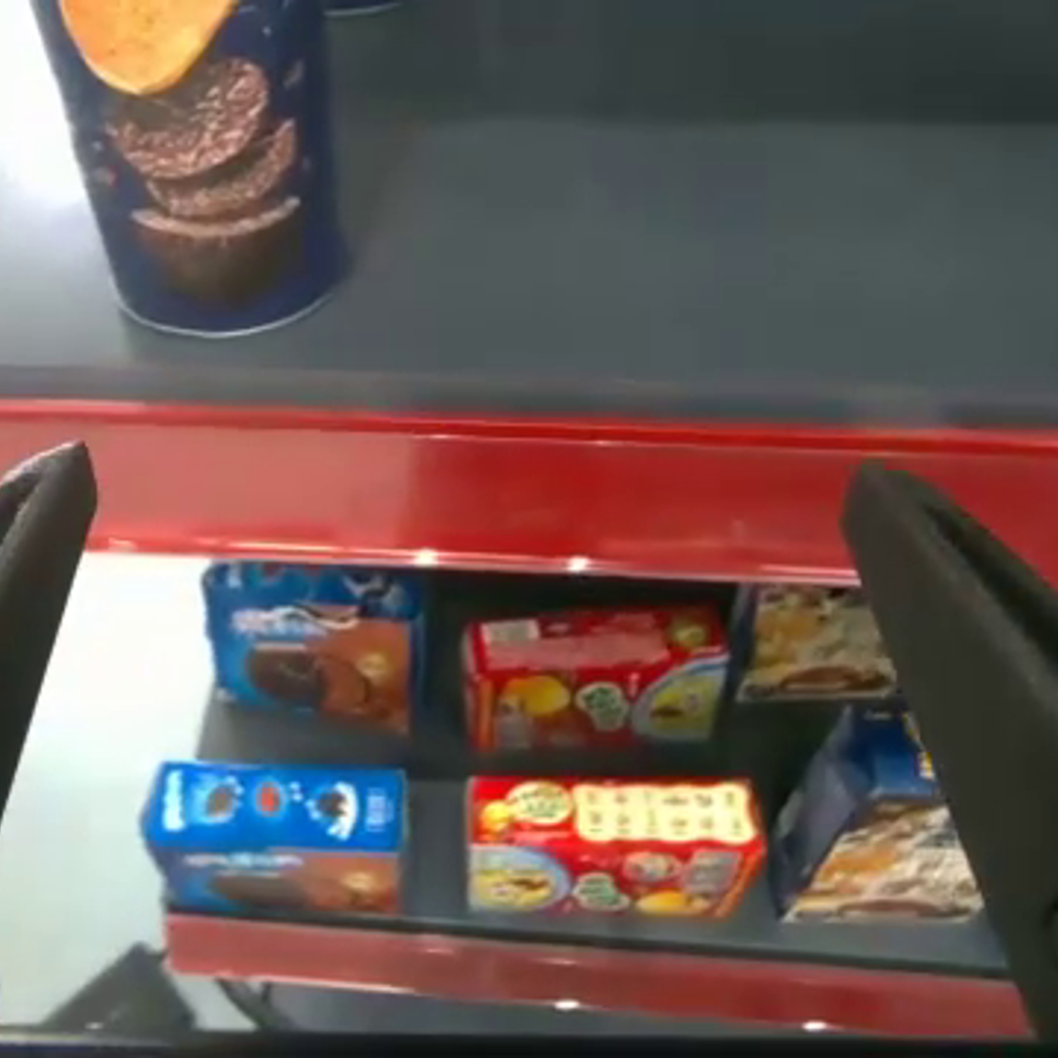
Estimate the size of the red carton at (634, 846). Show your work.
True size ≈ 14.6 cm
Endpoints: (471, 844), (761, 849)
Apparent size = √((761 − 471)² + (849 − 844)²) = 290 px
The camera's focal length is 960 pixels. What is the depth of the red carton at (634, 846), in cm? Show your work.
Distance from the camera = focal length × true size / apparent size = 960 × 14.6 / 290 = 48.3 cm
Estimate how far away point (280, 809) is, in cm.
49.5
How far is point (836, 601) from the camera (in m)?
0.544
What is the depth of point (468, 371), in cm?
23.6
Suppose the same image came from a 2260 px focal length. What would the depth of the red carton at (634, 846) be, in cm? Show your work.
Distance from the camera = focal length × true size / apparent size = 2260 × 14.6 / 290 = 113.8 cm
